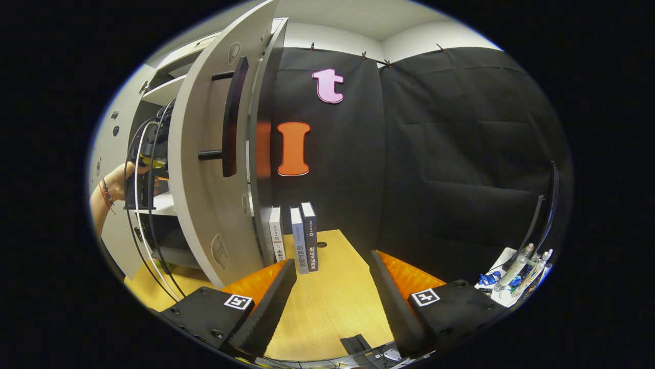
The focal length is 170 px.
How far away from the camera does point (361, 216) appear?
1044 millimetres

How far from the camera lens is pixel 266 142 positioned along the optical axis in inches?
21.01

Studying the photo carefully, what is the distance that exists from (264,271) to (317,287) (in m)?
0.50

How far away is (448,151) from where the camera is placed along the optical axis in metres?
0.66

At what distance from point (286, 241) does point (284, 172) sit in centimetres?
41.4

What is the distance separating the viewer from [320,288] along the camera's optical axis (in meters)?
0.48

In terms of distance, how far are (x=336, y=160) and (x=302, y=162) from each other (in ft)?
0.66

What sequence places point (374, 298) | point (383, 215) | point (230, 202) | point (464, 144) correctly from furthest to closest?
point (383, 215) → point (464, 144) → point (374, 298) → point (230, 202)

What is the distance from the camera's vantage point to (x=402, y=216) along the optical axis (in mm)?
939

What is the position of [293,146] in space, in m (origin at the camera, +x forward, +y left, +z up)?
(0.831, 0.185, 0.254)

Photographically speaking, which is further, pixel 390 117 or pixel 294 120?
pixel 390 117

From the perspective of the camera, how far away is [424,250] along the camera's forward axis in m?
0.79

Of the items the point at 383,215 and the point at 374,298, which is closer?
the point at 374,298

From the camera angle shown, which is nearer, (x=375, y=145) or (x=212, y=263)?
(x=212, y=263)

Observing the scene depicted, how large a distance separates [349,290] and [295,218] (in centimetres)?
35.1

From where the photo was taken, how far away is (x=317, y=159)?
2.953 ft

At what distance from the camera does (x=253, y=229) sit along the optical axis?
366 mm

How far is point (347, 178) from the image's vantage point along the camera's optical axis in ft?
3.17

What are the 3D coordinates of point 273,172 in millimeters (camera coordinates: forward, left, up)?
(835, 292, 94)

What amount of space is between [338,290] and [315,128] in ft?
2.90

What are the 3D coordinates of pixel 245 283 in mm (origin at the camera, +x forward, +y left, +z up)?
(89, 60, -78)

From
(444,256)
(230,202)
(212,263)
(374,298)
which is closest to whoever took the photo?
(212,263)

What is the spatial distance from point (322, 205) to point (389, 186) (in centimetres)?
45.1
